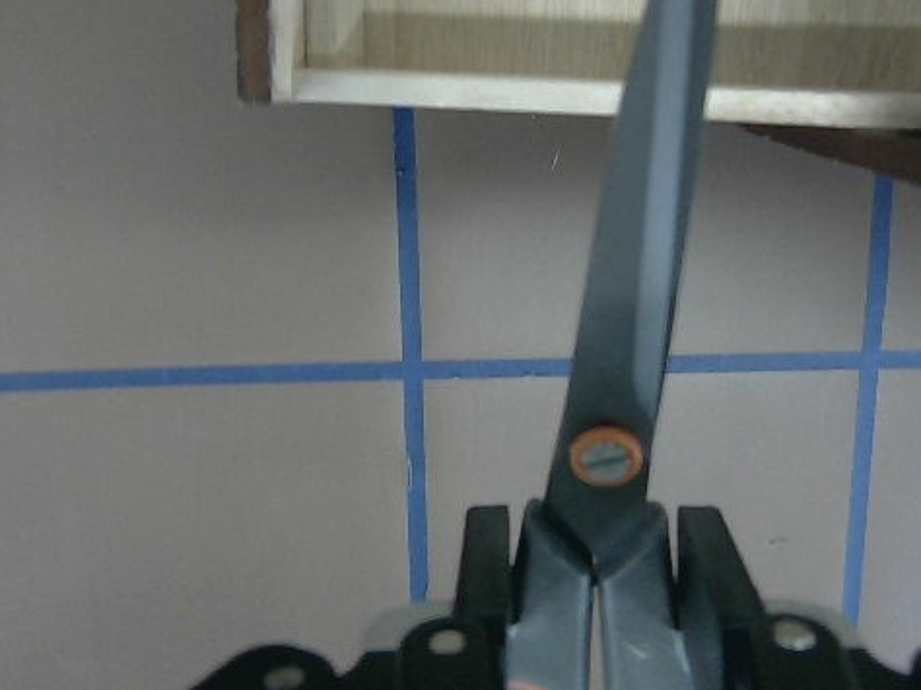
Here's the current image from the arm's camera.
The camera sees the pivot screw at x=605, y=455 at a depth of 13.4 cm.
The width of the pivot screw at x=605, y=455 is 1.1 cm.
